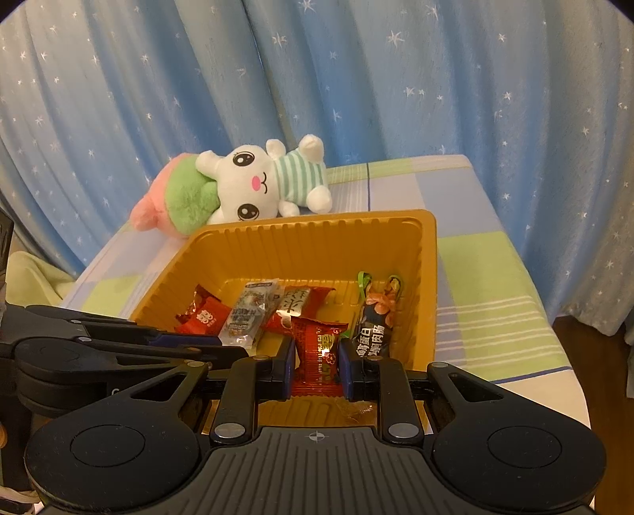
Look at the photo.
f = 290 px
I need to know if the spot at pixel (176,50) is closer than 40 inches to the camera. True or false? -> True.
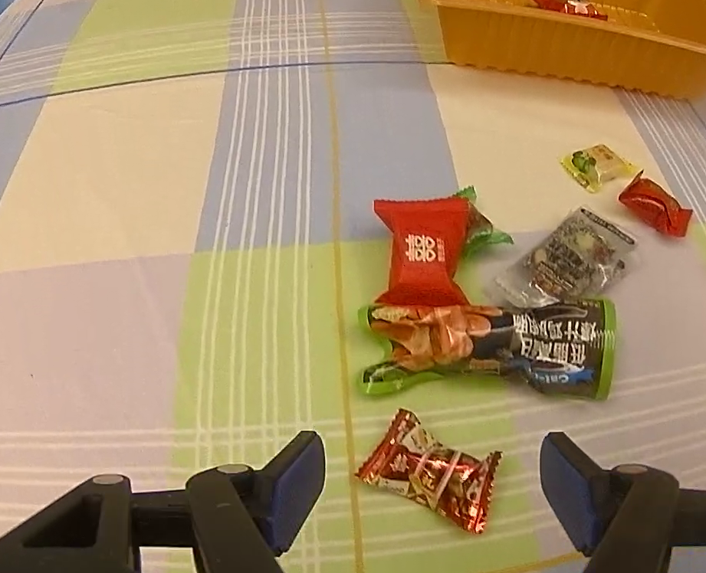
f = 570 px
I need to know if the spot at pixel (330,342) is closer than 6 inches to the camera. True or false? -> False.
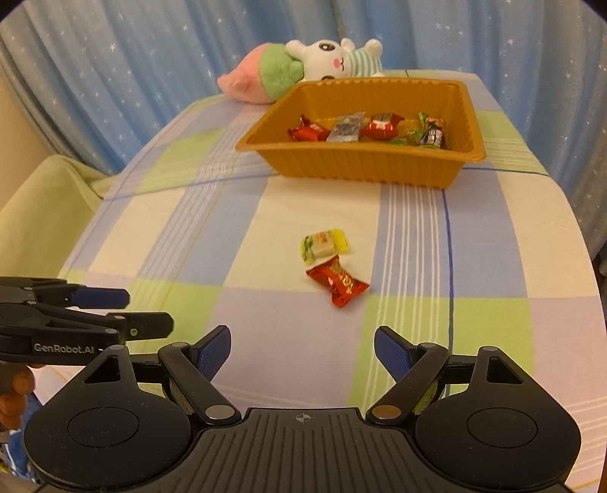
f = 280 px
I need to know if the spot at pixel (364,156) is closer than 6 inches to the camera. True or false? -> False.
